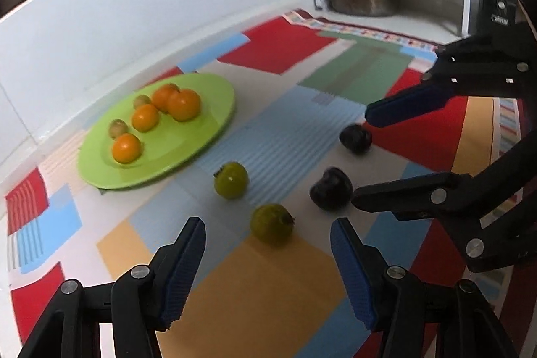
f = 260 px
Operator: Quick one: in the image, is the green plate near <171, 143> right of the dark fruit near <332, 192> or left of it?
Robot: left
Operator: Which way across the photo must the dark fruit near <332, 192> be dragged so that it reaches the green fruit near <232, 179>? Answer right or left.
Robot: left
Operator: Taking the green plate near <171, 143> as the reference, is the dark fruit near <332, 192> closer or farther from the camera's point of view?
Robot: closer
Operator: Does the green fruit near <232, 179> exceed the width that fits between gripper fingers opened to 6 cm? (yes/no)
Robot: No.
